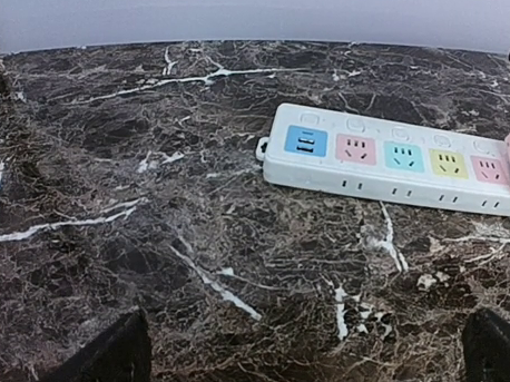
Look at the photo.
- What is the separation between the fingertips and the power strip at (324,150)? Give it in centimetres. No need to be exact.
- About 22 centimetres
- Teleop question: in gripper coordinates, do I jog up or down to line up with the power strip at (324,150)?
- Down
